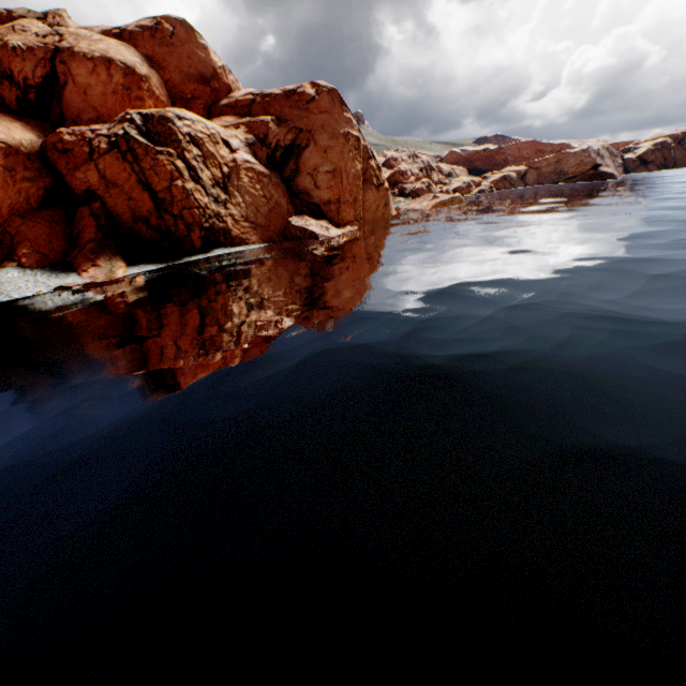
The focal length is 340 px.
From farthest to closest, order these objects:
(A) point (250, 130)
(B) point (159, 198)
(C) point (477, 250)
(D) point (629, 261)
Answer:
(A) point (250, 130) → (B) point (159, 198) → (C) point (477, 250) → (D) point (629, 261)

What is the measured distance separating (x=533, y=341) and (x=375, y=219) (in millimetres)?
48711

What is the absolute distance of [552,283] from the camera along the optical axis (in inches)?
749

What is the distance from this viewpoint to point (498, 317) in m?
15.5

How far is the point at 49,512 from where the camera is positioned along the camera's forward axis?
26.2 feet

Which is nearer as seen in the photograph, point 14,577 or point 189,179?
point 14,577

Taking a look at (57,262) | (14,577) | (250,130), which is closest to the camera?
(14,577)

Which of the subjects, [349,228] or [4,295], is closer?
[4,295]

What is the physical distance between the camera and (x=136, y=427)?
10.7m

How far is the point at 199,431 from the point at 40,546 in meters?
4.00

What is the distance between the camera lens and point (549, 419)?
913 centimetres

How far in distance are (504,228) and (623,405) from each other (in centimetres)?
3184

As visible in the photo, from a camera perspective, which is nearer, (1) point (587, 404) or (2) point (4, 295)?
(1) point (587, 404)

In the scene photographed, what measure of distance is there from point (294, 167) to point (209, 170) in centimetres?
1275

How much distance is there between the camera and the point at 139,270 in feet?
116

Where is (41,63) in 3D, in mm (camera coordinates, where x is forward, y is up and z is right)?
(39781, 32384, -34995)

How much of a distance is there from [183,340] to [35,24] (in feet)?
189

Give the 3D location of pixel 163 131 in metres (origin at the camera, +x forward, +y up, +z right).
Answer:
(38.19, 23.57, -19.99)

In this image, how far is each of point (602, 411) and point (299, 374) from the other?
9.29 m

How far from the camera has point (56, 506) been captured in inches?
321

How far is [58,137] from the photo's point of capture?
36.1m

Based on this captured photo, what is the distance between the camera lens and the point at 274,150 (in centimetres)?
4703

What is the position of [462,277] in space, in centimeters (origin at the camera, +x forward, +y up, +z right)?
(2188, 420, 762)
